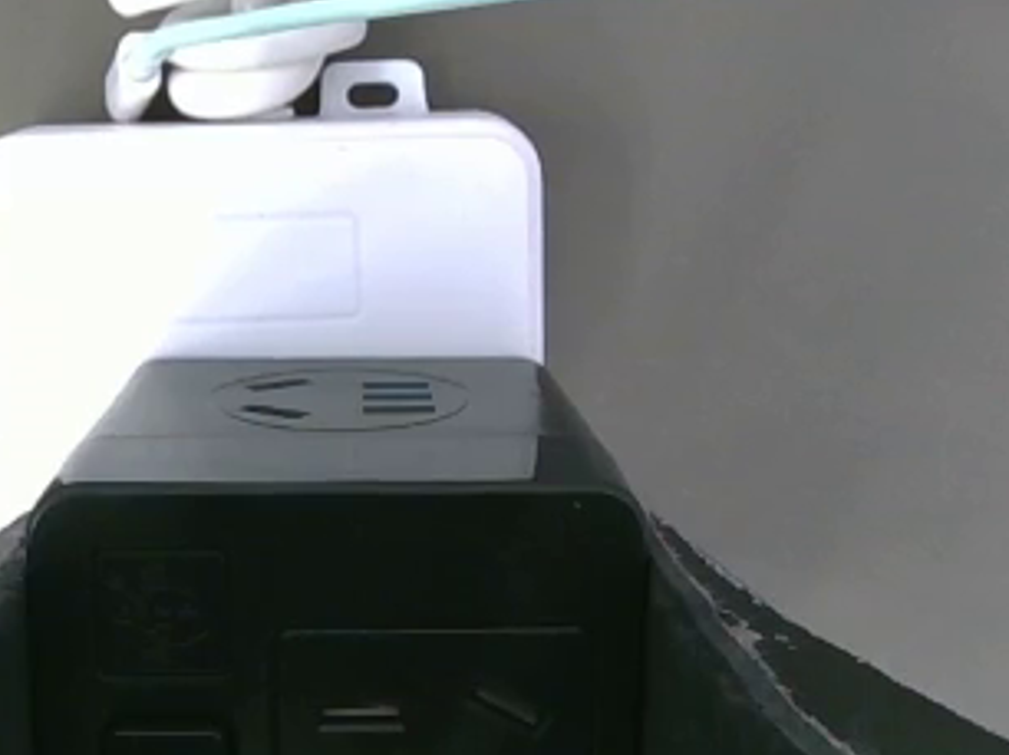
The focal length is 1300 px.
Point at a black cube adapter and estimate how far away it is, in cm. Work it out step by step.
Pixel: (337, 598)
Edge pixels: (37, 694), (638, 694)
Size in the image = 638 - 37 = 601 px
Actual size ≈ 5.7 cm
Distance from the camera = focal length · actual size / size in the image = 1300 · 5.7 / 601 = 12.3 cm
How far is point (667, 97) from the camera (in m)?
0.201
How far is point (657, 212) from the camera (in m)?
0.205
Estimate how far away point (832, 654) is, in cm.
10.2
